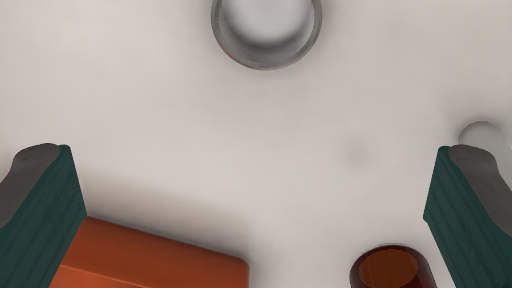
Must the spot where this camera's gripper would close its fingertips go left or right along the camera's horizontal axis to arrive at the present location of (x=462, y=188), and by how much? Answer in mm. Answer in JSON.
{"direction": "right", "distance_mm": 49}

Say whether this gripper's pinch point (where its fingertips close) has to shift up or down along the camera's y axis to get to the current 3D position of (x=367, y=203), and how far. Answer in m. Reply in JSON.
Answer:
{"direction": "down", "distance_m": 0.031}

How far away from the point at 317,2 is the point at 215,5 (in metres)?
0.050

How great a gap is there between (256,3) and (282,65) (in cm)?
3.7

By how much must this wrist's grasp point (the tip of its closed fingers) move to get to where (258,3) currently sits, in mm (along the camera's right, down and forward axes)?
(2, -85, 127)

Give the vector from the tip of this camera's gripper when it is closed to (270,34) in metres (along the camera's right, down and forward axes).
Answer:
(0.009, -0.071, 0.136)

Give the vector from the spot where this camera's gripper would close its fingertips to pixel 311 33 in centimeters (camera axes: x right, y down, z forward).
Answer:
(2.9, -6.6, 11.3)

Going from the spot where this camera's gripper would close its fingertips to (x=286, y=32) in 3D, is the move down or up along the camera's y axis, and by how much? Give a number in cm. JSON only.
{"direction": "up", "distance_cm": 7.2}

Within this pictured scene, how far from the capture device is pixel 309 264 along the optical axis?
0.373 m

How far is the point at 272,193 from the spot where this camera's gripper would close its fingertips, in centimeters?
20.2

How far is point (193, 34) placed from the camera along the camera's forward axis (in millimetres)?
276

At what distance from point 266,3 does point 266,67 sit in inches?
1.38

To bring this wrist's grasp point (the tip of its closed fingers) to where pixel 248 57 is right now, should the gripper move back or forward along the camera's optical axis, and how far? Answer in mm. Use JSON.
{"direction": "forward", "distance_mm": 125}

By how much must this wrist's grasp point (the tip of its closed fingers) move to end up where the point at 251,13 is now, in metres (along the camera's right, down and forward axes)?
(-0.002, -0.081, 0.130)

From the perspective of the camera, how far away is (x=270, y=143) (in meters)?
0.315

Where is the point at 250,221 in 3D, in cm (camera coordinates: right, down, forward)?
(-0.4, 5.5, 35.1)

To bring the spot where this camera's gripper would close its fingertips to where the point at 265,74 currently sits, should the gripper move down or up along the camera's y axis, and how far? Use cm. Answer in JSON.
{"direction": "up", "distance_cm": 5.1}

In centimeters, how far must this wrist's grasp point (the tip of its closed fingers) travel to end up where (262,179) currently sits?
19.5

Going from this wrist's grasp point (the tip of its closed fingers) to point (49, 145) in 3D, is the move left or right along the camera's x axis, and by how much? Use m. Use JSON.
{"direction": "left", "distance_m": 0.053}

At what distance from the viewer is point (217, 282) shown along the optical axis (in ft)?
1.114
